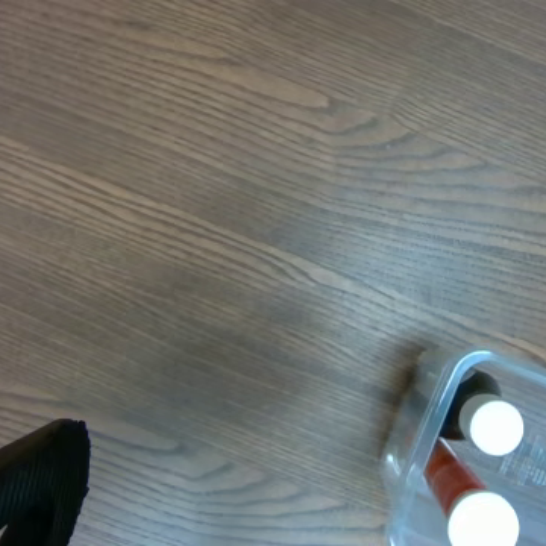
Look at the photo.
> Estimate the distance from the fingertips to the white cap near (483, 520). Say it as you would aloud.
eighteen centimetres
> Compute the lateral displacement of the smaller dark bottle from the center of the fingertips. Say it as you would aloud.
right by nine centimetres
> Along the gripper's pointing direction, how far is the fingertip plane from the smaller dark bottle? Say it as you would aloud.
thirteen centimetres
